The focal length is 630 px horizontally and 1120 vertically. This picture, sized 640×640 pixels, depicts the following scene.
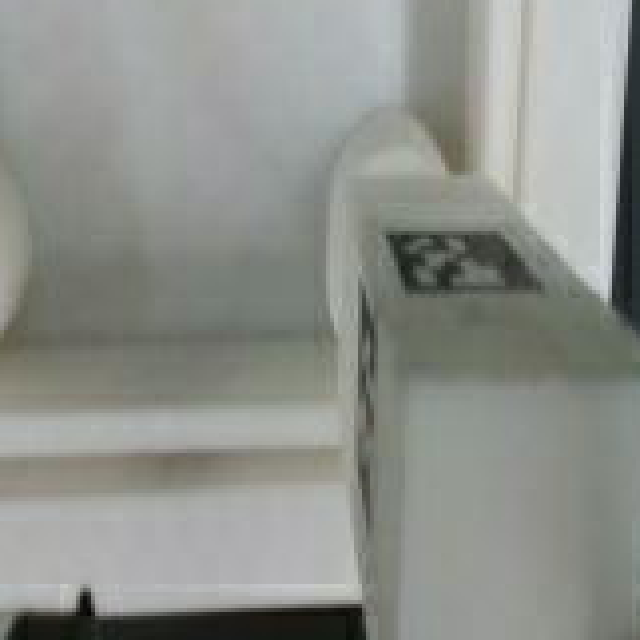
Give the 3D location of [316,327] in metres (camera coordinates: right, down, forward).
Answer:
(-0.001, 0.001, 0.177)

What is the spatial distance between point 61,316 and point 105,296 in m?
0.013

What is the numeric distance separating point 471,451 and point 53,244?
0.138 m

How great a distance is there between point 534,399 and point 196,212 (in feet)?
0.387

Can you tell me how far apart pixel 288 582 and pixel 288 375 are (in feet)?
0.100

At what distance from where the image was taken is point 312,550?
6.40 inches

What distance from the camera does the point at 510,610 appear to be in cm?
7.7

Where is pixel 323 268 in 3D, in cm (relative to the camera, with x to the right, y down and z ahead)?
(0.1, -0.8, 17.3)

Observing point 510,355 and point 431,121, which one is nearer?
point 510,355

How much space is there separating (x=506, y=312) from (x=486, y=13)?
70 millimetres

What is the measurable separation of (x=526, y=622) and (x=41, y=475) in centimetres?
12.9

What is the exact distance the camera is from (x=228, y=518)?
6.38 inches

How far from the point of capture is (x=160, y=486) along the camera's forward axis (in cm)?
16.2

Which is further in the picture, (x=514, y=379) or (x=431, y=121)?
(x=431, y=121)

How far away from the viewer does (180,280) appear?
0.175m

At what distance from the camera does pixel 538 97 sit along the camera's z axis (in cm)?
13.7

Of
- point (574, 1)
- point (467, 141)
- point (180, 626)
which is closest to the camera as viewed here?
point (574, 1)

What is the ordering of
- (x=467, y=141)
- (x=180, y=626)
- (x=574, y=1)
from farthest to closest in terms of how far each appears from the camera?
(x=180, y=626) → (x=467, y=141) → (x=574, y=1)

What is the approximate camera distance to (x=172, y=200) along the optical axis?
0.562 ft

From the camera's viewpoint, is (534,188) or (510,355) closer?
(510,355)

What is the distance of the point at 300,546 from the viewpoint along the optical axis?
163mm

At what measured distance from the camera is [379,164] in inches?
5.58

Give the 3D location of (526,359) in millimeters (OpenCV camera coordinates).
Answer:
(24, 3, 72)
